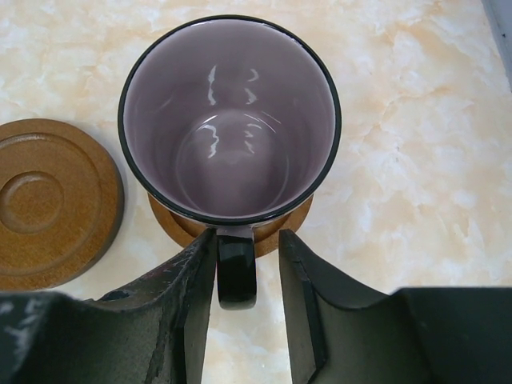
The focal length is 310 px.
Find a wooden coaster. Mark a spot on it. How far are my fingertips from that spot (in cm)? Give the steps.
Where the fingertips would meet: pixel (248, 237), depth: about 14.9 cm
Wooden coaster: pixel (62, 196), depth: about 19.8 cm
Ahead = object depth - fingertip depth = 19.8 - 14.9 = 4.9 cm
Right of the fingertips: about -11.9 cm
Down from the fingertips: about -1.9 cm
Distance = sqrt(ahead^2 + right^2 + down^2) = sqrt(4.9^2 + (-11.9)^2 + (-1.9)^2) = 13.0 cm
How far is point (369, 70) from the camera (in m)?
0.24
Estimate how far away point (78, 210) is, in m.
0.20
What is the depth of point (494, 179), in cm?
23.0
